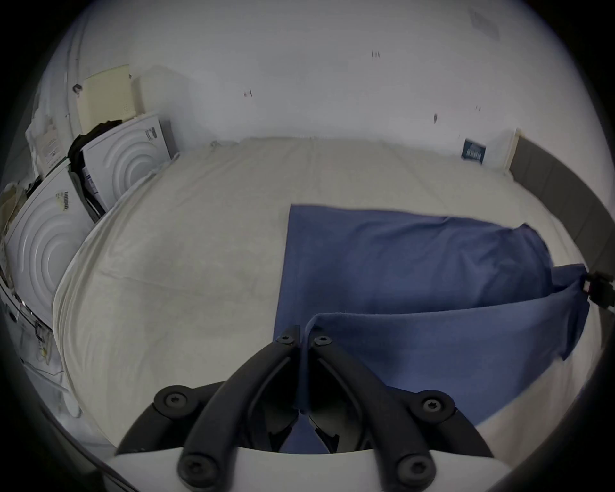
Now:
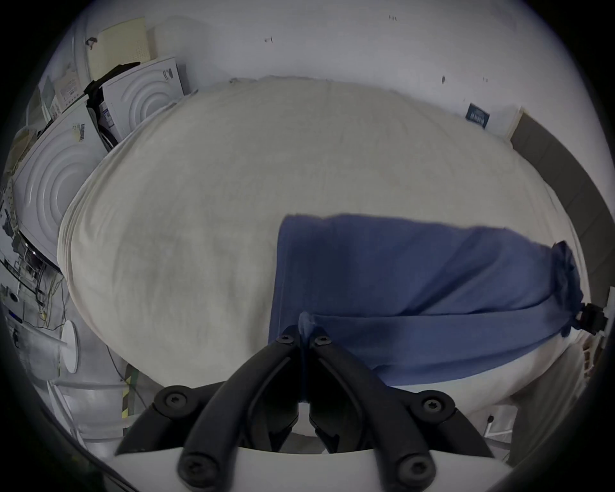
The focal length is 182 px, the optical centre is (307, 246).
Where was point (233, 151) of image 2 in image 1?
[181, 324]
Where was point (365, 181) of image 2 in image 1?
hidden
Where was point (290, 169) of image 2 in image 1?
hidden
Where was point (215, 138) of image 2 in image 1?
[166, 282]
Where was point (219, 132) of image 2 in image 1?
[171, 269]
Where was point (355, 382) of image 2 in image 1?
on the gripper
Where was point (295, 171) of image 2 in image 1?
hidden
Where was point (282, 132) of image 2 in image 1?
[233, 288]
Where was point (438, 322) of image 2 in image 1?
moved
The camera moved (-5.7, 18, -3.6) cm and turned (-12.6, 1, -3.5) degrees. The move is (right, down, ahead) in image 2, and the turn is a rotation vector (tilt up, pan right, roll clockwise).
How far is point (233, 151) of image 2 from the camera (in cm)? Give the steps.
Same point in image 1: (181, 324)
Lens distortion: too large to triangulate
Depth ≈ 22.5 cm
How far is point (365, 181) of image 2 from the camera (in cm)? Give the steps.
Same point in image 1: hidden, so can't triangulate
Depth ≈ 19.0 cm
